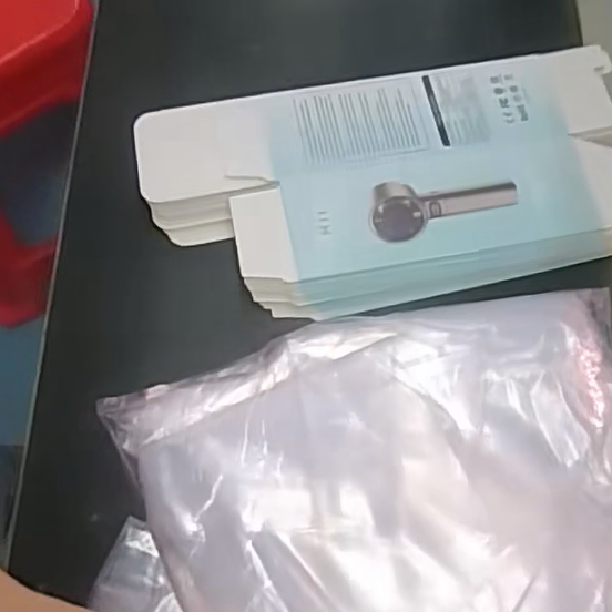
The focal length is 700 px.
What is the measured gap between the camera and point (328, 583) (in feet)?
0.980

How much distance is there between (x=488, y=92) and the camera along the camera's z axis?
15.37 inches

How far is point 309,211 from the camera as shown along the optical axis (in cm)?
36.5

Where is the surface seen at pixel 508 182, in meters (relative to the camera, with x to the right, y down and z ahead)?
(0.108, -0.066, 0.370)

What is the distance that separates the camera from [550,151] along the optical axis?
14.90 inches

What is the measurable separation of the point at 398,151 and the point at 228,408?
16.3 cm

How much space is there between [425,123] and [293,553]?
233 millimetres

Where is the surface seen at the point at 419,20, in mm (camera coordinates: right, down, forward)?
(110, -275, 666)

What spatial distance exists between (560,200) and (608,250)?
39 mm

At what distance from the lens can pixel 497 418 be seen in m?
0.318

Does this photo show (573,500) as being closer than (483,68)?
Yes

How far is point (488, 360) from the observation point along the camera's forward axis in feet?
1.074

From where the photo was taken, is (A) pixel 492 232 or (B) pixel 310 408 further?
(A) pixel 492 232

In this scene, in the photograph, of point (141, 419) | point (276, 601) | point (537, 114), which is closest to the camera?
point (276, 601)

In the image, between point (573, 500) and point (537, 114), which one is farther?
point (537, 114)

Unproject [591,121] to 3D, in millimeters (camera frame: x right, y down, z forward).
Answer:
(159, -103, 384)

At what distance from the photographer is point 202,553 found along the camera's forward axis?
31.5 cm

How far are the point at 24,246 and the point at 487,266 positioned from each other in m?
0.775

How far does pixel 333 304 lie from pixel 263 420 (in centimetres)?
7.7

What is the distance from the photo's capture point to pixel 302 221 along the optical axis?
0.364 metres

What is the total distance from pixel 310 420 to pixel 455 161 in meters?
0.162

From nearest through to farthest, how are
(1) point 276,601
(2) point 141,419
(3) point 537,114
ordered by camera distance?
(1) point 276,601 → (2) point 141,419 → (3) point 537,114

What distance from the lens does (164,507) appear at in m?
0.323
